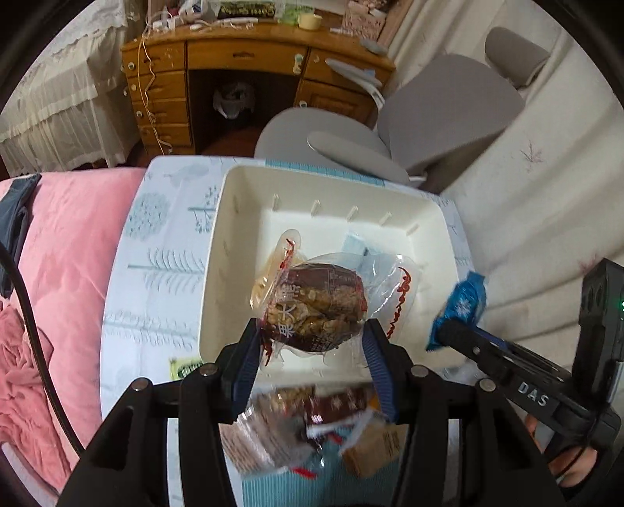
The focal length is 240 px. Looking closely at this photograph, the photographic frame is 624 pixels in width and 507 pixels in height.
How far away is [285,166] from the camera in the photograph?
1.313 ft

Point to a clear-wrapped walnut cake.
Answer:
[318,308]

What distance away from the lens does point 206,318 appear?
0.21m

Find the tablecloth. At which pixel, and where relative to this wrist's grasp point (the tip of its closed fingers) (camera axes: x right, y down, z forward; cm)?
(156,273), offset (-21.2, -2.3, 15.0)

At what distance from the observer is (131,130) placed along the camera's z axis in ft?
2.95

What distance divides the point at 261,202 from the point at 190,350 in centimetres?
22.7

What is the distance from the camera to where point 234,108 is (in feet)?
3.66

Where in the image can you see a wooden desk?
(233, 75)

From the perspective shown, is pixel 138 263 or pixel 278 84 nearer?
pixel 138 263

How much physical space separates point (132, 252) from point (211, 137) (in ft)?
4.08

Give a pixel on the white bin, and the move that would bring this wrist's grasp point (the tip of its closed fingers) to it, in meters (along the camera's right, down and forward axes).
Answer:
[332, 187], offset (0.029, -0.139, 0.182)

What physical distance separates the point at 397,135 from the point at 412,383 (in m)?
0.75

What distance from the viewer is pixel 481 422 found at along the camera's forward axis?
0.153 ft

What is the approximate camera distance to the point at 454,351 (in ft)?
0.86

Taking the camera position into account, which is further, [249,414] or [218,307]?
[218,307]

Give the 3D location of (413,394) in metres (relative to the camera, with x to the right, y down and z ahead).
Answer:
(0.035, 0.045, 0.068)

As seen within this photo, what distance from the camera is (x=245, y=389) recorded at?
0.08 meters

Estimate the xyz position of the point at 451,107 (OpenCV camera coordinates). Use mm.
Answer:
(364, -406, 442)

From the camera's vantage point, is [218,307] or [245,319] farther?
[245,319]

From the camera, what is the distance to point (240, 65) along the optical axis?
676mm

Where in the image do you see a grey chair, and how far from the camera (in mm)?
[429,117], 511 mm

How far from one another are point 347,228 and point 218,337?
251 mm

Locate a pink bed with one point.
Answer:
(59, 254)
